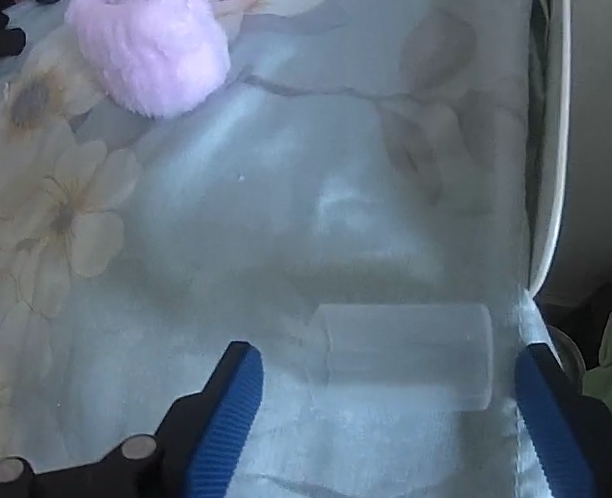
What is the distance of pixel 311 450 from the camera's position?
13.7cm

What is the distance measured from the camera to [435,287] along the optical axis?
0.14 m

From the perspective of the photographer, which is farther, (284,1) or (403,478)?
(284,1)

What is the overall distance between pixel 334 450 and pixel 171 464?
0.07 meters

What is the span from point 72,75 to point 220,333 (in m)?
0.17

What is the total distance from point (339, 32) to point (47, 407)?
19.6 cm

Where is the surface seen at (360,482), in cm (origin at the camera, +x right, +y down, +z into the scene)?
(1.4, 7.0, 13.0)

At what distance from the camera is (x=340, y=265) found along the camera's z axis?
0.15m

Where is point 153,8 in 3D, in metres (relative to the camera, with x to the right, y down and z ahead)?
(-0.061, -0.089, 0.159)

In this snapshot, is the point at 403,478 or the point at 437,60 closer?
the point at 403,478

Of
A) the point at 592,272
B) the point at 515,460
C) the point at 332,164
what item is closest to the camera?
the point at 515,460

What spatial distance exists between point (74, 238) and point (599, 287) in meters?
0.60

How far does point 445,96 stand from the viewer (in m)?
0.17

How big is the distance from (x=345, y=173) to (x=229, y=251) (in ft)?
0.16

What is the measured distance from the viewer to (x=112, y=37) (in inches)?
6.52

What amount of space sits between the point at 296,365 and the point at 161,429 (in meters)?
0.07

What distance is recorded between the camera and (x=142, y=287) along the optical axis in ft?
0.56

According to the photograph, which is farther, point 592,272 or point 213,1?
point 592,272

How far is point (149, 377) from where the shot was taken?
0.16m

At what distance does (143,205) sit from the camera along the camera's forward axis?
0.18m

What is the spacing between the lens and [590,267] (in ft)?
1.66

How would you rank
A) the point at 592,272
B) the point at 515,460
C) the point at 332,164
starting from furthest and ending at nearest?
the point at 592,272 → the point at 332,164 → the point at 515,460

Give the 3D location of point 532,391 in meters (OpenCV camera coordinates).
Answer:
(0.051, 0.034, 0.099)
